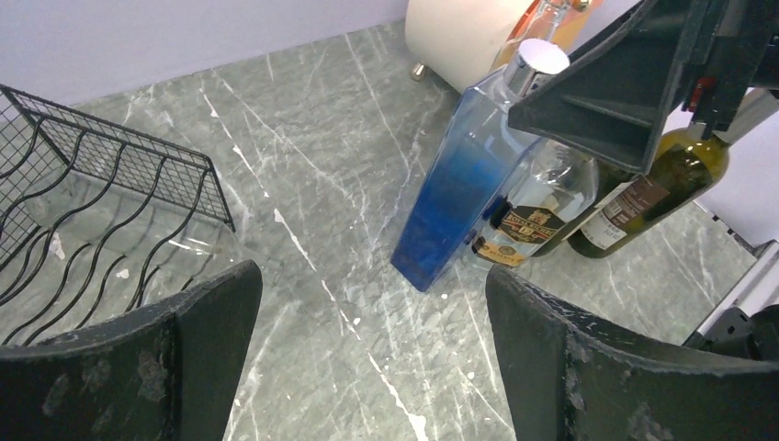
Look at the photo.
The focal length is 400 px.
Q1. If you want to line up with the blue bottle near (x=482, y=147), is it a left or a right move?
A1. Should be right.

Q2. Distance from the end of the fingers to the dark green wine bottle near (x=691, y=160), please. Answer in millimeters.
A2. approx 414 millimeters

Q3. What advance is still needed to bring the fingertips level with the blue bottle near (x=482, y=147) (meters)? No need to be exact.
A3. 0.14 meters forward.

